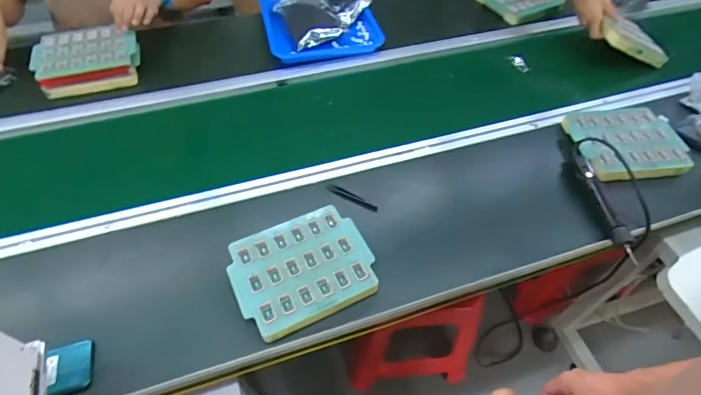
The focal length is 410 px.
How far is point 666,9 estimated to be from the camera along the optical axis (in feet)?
4.370

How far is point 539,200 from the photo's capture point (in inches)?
41.29

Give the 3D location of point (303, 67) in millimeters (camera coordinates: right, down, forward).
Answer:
(-118, -329, 1050)

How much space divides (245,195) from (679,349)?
1.426 meters

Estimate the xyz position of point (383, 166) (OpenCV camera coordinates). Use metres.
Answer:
(0.069, -0.064, 0.867)

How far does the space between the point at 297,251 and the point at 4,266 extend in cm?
50.8

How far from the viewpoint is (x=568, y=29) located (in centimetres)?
122.1

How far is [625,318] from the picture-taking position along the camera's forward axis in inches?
52.18

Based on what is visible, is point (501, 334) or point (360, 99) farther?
point (501, 334)

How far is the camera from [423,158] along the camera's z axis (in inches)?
35.26

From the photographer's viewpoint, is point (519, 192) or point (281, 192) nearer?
point (281, 192)

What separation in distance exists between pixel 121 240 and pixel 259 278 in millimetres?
294

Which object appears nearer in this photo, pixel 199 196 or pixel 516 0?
pixel 199 196

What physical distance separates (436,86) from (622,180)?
0.552 meters

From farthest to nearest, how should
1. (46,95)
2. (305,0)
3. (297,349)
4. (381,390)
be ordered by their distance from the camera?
(381,390)
(305,0)
(46,95)
(297,349)

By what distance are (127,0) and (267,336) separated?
90.1 centimetres

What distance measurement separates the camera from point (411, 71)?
1.137 m

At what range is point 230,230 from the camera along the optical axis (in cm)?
81.7

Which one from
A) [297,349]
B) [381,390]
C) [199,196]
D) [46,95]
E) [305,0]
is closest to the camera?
[297,349]

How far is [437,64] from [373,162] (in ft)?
1.468

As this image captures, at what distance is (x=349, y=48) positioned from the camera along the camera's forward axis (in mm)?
1084

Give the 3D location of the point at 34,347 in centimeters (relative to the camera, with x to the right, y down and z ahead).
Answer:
(-41.0, 19.4, 53.7)

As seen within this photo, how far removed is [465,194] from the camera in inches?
39.06
